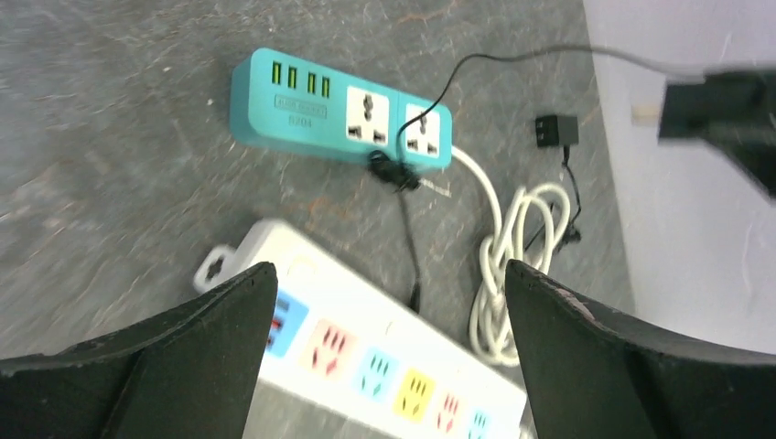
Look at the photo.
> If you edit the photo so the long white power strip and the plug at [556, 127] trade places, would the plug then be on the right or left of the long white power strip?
Left
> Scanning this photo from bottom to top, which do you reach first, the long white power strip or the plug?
The long white power strip
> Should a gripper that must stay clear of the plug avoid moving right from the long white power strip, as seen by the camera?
Yes
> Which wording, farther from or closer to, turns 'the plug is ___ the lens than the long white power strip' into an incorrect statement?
Closer to
